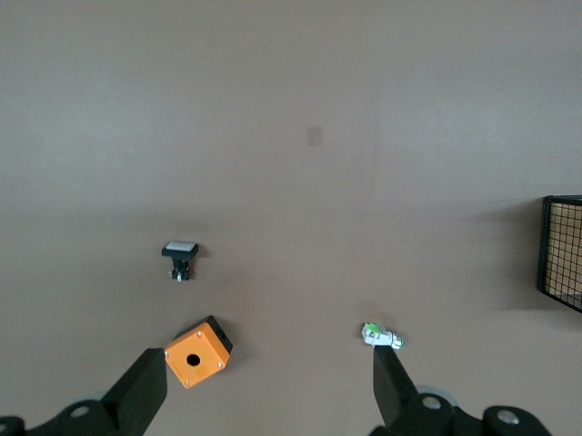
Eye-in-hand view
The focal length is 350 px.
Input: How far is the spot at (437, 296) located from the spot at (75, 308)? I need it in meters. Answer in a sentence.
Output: From the spot at (437, 296) to the spot at (75, 308) it is 0.621 meters.
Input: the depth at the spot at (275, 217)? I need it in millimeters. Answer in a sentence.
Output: The camera sees the spot at (275, 217) at a depth of 571 millimeters.
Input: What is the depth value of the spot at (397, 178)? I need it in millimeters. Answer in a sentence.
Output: The spot at (397, 178) appears at a camera distance of 556 millimeters.
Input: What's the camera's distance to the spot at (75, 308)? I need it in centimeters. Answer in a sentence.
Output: The distance between the lens and the spot at (75, 308) is 60.8 centimeters.
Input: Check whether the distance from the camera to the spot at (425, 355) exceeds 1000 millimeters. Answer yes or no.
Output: no
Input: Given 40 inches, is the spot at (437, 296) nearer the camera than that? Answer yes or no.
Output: yes
